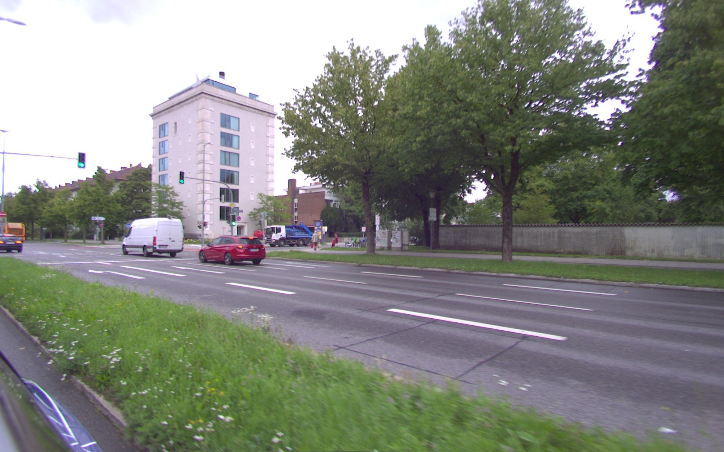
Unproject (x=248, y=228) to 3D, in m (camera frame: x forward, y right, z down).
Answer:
(61.62, -17.65, 0.60)

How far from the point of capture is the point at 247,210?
61603mm

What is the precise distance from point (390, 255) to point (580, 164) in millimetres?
37743

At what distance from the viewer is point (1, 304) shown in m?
7.27

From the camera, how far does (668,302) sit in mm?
8679

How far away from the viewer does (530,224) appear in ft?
88.7

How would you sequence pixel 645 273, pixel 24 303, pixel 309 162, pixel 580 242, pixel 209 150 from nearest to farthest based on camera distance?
1. pixel 24 303
2. pixel 645 273
3. pixel 309 162
4. pixel 580 242
5. pixel 209 150

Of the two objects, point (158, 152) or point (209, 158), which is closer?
point (209, 158)

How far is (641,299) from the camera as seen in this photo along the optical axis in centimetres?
907

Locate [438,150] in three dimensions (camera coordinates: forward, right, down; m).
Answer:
(17.68, 3.88, -3.37)

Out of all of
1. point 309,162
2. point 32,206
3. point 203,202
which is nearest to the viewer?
point 309,162

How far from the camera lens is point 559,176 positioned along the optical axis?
49744 millimetres

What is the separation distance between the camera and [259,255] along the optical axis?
18308 mm

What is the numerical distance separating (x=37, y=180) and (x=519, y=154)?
9331 cm

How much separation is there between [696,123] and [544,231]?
48.0ft

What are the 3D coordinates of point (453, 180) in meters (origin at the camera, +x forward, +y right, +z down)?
(27.03, 6.97, -3.11)

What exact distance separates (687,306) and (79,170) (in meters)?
27.7

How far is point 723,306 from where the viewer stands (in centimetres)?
822

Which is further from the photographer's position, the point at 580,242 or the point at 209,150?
the point at 209,150

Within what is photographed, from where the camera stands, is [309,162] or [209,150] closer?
[309,162]

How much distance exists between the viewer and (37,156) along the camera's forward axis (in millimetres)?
20906

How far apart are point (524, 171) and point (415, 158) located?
521 cm

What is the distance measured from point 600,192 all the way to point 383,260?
40.4 metres
